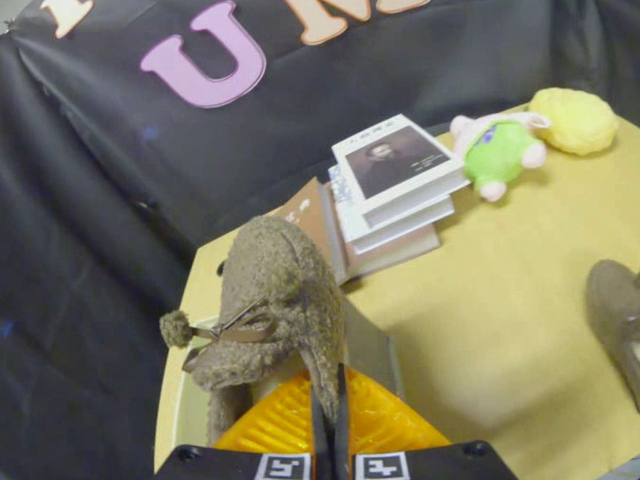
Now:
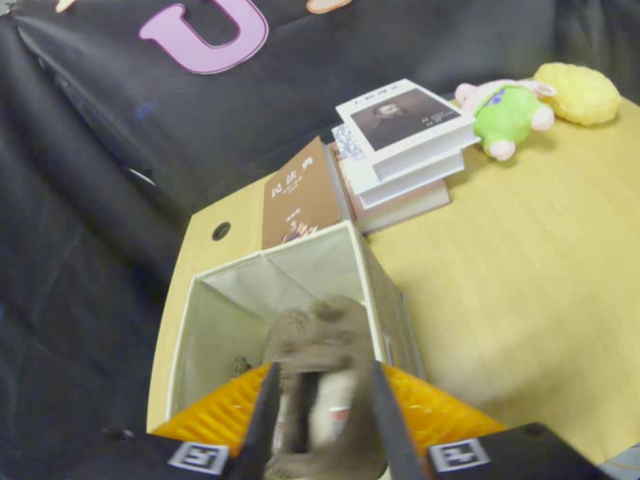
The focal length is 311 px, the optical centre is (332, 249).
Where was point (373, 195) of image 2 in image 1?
[364, 242]
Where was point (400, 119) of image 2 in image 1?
[391, 162]
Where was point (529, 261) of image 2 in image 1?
[515, 305]
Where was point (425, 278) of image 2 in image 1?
[412, 324]
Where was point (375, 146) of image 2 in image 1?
[366, 193]
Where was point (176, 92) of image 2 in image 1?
[179, 126]
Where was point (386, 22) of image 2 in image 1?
[382, 49]
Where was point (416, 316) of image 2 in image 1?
[403, 359]
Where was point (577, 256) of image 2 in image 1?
[565, 298]
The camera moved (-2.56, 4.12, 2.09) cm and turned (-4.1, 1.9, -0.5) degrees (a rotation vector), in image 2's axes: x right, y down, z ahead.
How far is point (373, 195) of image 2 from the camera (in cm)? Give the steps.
Match in image 1: (364, 242)
Lens distortion: too large to triangulate
Depth by eye ≈ 42.3 cm
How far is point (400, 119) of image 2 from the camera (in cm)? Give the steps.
Match in image 1: (391, 162)
Lens distortion: too large to triangulate
Depth by eye ≈ 43.5 cm
